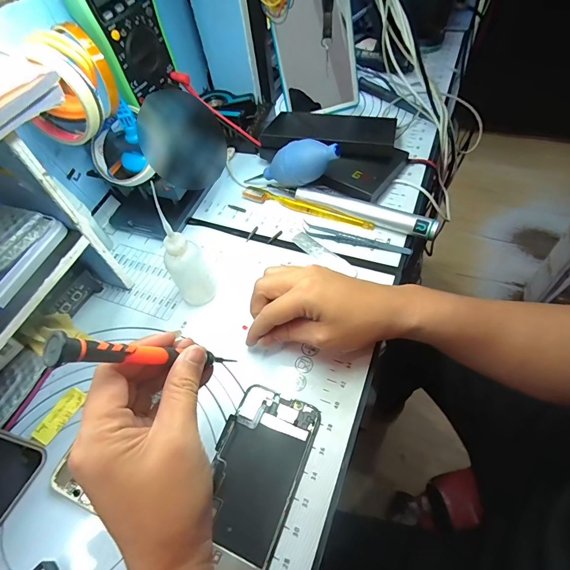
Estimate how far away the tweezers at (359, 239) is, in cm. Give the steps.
Opposite edges: (307, 229), (411, 254)
Physical size across the line of sight ≈ 12.2 cm
Apparent size = √((411 - 307)² + (254 - 229)²) = 107 px
Focal length ≈ 360 px
Distance = focal length · physical size / apparent size = 360 · 12.2 / 107 = 41.0 cm
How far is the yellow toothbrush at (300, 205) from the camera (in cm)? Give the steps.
Opposite edges: (244, 190), (373, 229)
Physical size across the line of sight ≈ 16.7 cm
Apparent size = √((373 - 244)² + (229 - 190)²) = 135 px
Distance = focal length · physical size / apparent size = 360 · 16.7 / 135 = 44.5 cm
